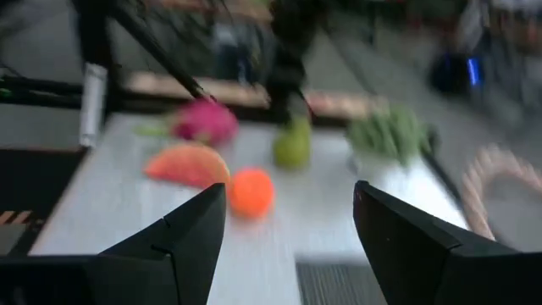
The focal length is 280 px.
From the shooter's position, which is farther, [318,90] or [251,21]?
[318,90]

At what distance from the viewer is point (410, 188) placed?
577 mm

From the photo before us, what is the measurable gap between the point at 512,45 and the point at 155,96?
3.645 m

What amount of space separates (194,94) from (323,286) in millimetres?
422

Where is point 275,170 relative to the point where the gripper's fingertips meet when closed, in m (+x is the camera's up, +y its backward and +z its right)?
(-0.019, -0.430, 0.001)

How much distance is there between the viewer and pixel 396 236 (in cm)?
7.7

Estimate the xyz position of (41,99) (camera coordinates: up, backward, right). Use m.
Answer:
(0.105, -0.559, -0.464)

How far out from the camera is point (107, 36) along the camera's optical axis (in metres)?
0.488

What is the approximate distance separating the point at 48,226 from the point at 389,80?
137.33 inches

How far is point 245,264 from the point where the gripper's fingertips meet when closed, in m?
0.306

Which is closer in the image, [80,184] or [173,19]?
[80,184]

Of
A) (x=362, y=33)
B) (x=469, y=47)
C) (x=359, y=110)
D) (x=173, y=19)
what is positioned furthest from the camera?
(x=362, y=33)

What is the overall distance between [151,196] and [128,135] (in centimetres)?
16.7

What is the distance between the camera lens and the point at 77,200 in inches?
15.93

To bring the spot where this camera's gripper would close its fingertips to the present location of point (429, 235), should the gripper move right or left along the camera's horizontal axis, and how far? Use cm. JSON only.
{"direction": "right", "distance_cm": 2.7}

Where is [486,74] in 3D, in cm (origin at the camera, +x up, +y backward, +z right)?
(81.0, -288.6, 228.2)

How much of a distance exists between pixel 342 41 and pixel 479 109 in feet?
6.549

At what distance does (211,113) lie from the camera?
50.8cm

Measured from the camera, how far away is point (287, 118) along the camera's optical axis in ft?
2.063

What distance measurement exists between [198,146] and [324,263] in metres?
0.274

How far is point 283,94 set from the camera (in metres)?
0.598

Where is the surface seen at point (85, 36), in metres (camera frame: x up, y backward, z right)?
(0.200, -0.480, -0.321)

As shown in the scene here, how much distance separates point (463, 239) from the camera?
0.209ft

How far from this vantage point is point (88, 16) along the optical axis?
1.504 ft

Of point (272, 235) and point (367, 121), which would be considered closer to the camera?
point (272, 235)

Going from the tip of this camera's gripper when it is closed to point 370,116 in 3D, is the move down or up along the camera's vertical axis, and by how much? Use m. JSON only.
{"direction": "up", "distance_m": 0.085}

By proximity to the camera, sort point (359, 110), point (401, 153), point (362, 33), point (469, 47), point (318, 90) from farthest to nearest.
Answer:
point (362, 33) > point (469, 47) > point (318, 90) > point (359, 110) > point (401, 153)
